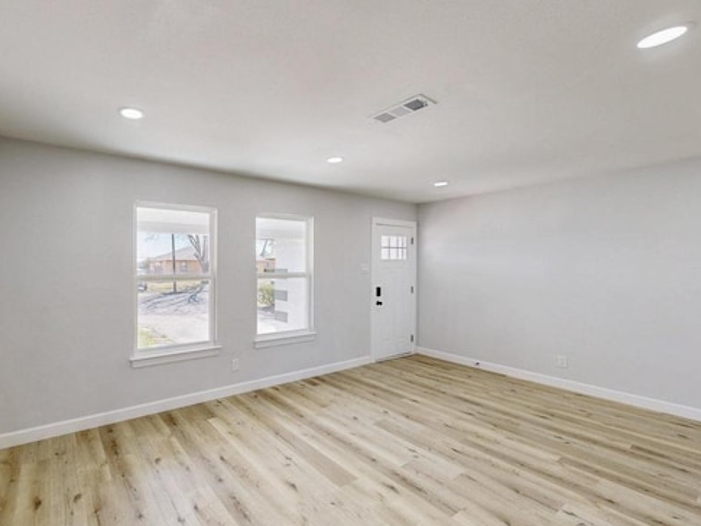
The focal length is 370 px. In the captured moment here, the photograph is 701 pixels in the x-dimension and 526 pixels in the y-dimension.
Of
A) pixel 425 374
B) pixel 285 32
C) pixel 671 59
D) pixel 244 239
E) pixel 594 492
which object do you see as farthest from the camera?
pixel 425 374

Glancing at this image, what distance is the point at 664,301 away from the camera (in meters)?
3.98

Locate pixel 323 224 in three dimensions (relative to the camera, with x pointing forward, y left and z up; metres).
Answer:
(4.94, 0.39, 0.51)

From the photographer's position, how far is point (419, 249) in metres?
6.19

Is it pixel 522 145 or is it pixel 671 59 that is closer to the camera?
pixel 671 59

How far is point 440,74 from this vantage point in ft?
6.63

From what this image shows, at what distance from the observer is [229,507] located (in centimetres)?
217

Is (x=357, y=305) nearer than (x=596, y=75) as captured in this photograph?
No

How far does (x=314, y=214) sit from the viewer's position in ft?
15.9

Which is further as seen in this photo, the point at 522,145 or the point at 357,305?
the point at 357,305

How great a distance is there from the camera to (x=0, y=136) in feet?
8.91

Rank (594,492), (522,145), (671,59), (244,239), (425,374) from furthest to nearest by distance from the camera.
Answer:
(425,374)
(244,239)
(522,145)
(594,492)
(671,59)

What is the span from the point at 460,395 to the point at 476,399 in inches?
7.0

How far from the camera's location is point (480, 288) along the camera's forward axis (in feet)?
17.8

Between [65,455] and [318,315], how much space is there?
294cm

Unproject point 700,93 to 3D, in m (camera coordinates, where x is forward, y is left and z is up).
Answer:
(2.37, -2.04, 1.00)

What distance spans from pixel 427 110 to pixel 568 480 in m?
2.66

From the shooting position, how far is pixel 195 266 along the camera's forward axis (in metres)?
3.87

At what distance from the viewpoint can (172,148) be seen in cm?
310

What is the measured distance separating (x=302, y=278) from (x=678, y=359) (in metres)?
3.99

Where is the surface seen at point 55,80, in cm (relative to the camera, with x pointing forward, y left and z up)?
(193, 164, 101)

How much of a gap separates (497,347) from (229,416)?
3.63 meters

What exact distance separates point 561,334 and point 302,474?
3.57m
